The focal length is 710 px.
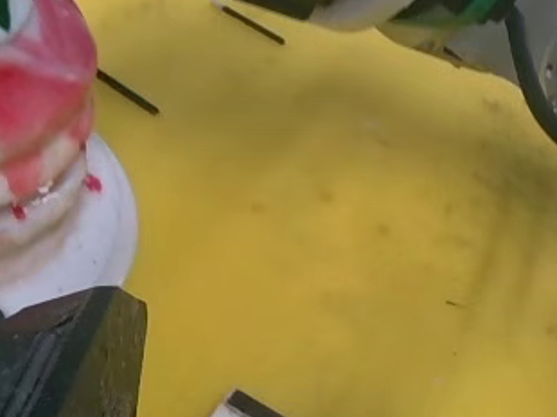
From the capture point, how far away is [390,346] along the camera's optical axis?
0.227m

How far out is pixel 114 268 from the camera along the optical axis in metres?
0.201

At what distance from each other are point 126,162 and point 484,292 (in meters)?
0.137

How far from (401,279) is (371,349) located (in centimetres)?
3.6

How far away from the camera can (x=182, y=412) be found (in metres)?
0.191

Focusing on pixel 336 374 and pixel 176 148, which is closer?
pixel 336 374

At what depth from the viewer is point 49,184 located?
17.9 cm

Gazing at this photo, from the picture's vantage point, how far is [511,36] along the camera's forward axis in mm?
218

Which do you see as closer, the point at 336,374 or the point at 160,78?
the point at 336,374

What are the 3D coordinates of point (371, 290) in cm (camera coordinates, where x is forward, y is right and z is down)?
(24.2, 3.2, 2.8)

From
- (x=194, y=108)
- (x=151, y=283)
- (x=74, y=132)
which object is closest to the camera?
(x=74, y=132)

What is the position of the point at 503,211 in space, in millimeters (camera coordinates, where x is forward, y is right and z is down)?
(298, 95, 1)

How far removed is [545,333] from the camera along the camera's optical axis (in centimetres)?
25.2

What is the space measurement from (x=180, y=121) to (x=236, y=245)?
0.208 ft

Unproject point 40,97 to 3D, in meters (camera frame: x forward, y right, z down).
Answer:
(0.161, -0.053, -0.025)

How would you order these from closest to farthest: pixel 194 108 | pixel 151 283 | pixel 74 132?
pixel 74 132 < pixel 151 283 < pixel 194 108

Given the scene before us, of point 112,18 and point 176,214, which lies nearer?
point 176,214

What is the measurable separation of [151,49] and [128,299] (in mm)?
231

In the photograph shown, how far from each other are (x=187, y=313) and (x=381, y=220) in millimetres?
90

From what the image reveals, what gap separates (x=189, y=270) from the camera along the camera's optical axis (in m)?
0.227

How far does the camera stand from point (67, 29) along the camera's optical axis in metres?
0.172

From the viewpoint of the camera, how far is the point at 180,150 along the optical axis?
26.6 centimetres

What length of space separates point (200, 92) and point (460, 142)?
120 mm
